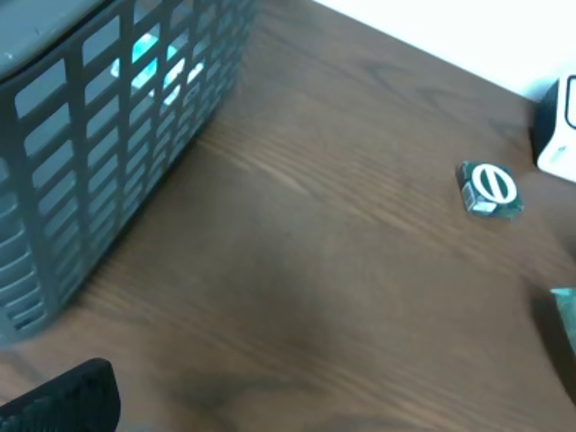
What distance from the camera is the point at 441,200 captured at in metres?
0.531

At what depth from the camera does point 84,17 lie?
0.169 m

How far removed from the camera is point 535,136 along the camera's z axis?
629mm

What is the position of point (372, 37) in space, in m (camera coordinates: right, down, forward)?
(0.123, -0.255, 0.682)

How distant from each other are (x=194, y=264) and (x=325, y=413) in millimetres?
163

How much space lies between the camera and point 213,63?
0.388 metres

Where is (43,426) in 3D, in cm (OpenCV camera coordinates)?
(-3.8, 3.3, 8.1)

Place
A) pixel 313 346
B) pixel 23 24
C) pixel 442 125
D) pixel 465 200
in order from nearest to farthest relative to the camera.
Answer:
1. pixel 23 24
2. pixel 313 346
3. pixel 465 200
4. pixel 442 125

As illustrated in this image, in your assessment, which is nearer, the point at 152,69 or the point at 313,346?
the point at 152,69

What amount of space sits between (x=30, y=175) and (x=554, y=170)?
592 mm

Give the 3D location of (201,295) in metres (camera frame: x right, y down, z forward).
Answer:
(-0.069, 0.065, 0.409)

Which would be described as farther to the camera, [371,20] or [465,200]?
[371,20]

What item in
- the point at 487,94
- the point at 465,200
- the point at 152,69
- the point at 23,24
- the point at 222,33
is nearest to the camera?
the point at 23,24

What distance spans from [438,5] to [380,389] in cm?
51.9

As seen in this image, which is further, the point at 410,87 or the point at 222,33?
the point at 410,87

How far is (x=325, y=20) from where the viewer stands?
67.8 centimetres

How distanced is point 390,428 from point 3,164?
321 millimetres

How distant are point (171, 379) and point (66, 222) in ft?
0.483

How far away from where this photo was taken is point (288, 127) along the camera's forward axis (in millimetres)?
541

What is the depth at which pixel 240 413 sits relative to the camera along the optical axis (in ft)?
1.190

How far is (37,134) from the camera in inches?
8.90

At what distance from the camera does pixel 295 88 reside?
0.580m

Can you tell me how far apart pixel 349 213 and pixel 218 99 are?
0.553ft
